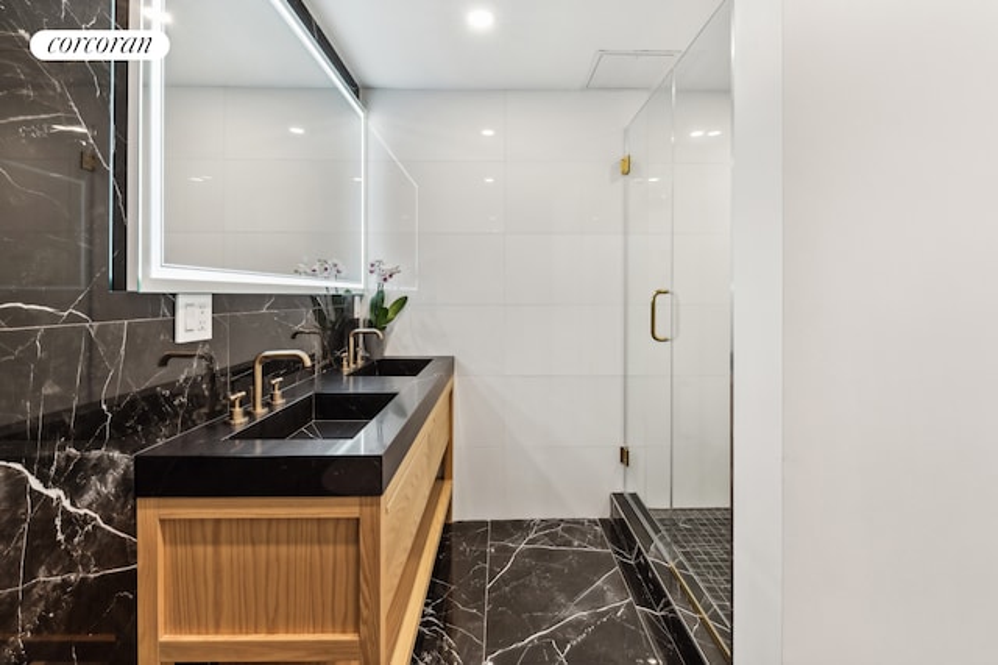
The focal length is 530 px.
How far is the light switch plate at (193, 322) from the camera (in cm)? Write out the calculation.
Edges: (193, 294), (193, 343)
Physical span ≈ 12.8 cm
Span in the image = 343 − 294 = 49 px
Depth = focal length × physical span / span in the image = 530 × 12.8 / 49 = 138.4 cm
